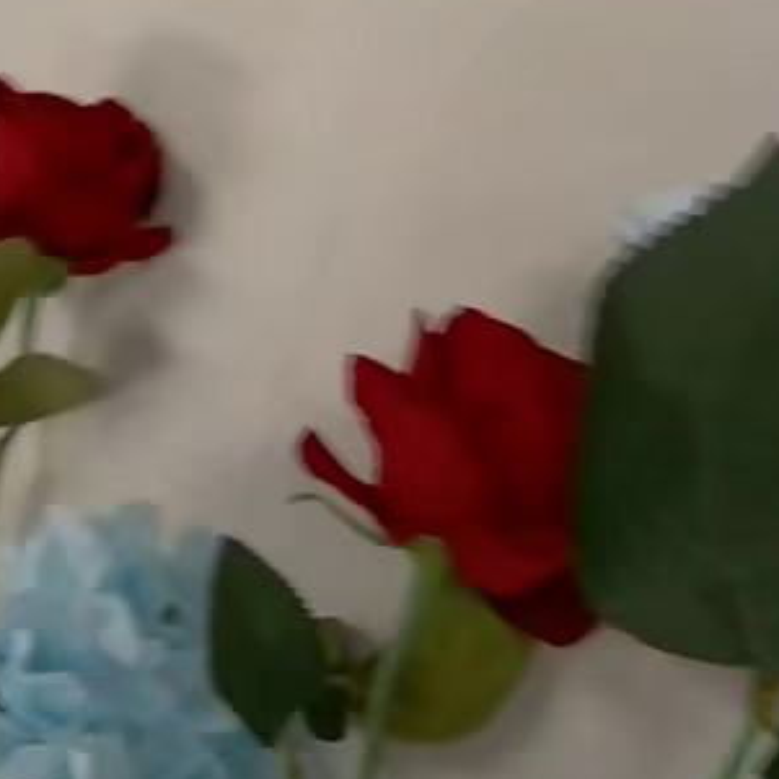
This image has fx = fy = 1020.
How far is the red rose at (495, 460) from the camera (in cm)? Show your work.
Physical size ≈ 5.1 cm
Edge pixels: (440, 539), (568, 357)
Apparent size = √((568 - 440)² + (539 - 357)²) = 223 px
Distance from the camera = focal length · physical size / apparent size = 1020 · 5.1 / 223 = 23.3 cm
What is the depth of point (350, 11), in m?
0.360
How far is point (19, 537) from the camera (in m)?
0.420
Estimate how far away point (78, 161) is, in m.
0.365
